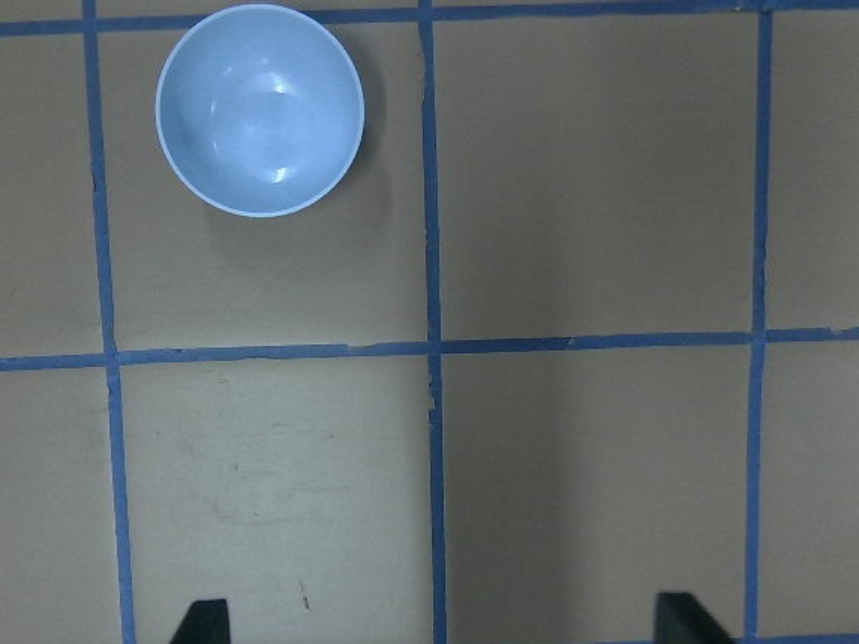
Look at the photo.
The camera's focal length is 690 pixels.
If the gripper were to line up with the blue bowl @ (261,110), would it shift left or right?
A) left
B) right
A
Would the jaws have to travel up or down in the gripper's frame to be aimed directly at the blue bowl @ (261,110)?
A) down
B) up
B
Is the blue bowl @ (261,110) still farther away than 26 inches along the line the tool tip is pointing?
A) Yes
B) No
B
